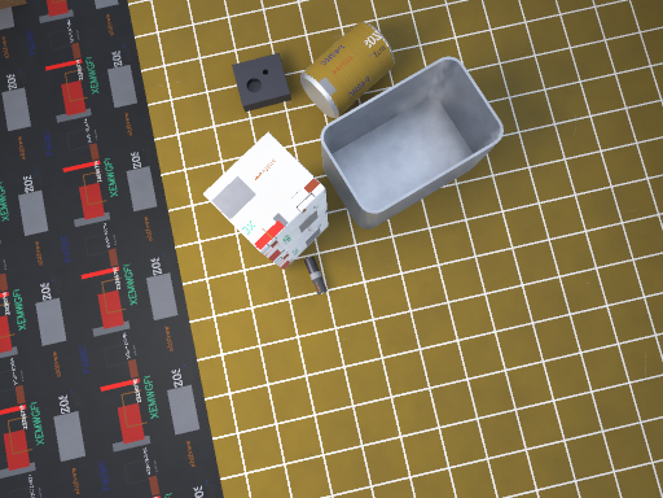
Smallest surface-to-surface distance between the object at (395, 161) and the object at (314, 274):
7.4 centimeters
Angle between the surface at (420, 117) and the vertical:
90 deg
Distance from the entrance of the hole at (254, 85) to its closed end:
1.1 centimeters
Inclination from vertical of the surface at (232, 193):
90 deg
